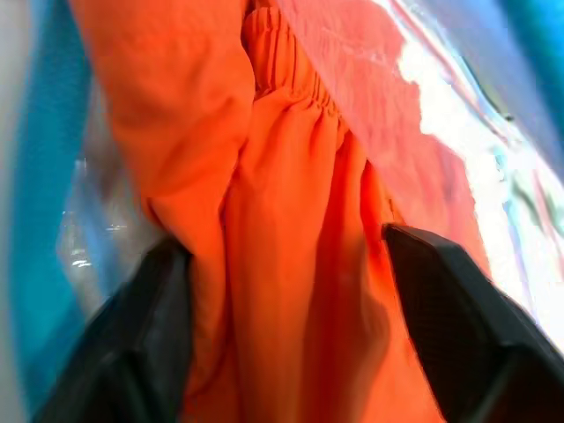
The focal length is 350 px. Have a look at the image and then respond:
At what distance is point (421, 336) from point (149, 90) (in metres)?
0.08

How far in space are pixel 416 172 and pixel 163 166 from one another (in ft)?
0.43

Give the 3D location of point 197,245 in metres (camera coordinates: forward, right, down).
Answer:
(0.078, -0.018, 0.007)

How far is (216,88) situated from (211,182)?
0.02 meters

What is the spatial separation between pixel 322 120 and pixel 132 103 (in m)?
0.06

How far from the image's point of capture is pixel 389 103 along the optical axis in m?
0.17

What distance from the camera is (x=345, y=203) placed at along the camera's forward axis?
0.11 m

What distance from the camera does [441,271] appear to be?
72 millimetres

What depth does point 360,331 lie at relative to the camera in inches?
3.78

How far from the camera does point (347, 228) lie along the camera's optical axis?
0.343 feet

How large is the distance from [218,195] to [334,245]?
0.04 m

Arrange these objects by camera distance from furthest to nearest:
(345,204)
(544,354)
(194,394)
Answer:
(345,204)
(194,394)
(544,354)

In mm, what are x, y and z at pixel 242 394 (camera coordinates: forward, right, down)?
(82, -8, 43)

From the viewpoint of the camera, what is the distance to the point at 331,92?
0.409 ft

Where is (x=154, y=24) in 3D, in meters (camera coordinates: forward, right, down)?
(0.076, -0.027, -0.042)

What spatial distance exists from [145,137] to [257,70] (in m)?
0.05

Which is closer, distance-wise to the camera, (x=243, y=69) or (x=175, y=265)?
(x=175, y=265)

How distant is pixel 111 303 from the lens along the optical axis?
67mm

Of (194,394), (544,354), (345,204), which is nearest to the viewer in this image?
(544,354)

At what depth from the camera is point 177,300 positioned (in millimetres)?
72

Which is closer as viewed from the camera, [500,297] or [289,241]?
[500,297]

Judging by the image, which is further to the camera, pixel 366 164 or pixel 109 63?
pixel 366 164

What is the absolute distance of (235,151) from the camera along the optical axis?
3.47 inches
